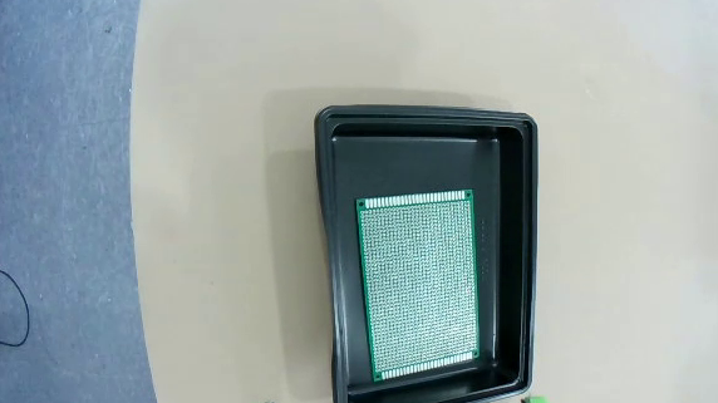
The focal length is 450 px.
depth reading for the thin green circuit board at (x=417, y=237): 0.288 m.
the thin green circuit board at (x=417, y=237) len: 0.118 m.
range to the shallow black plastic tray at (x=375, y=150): 0.270 m.
